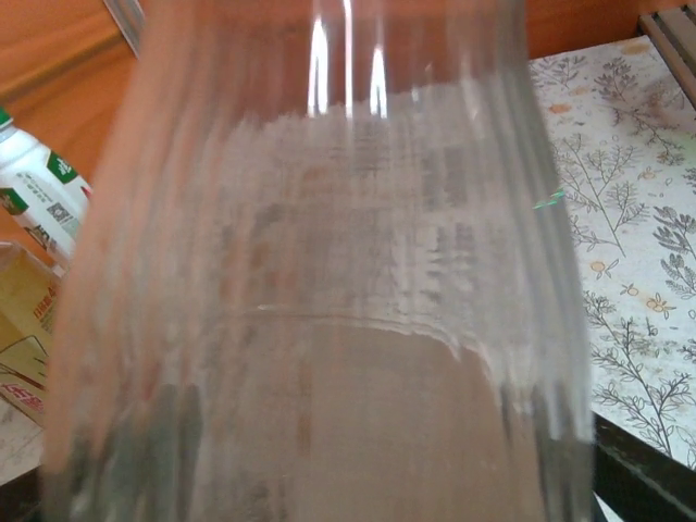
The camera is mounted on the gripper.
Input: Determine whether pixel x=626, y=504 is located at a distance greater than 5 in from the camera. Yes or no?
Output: No
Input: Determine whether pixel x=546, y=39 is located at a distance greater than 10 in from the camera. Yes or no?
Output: Yes
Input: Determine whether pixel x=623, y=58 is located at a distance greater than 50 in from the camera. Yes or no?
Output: No
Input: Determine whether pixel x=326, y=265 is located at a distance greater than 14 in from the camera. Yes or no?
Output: No
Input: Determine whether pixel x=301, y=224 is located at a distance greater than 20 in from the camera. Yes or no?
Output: No
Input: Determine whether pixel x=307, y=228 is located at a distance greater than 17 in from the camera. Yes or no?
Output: No
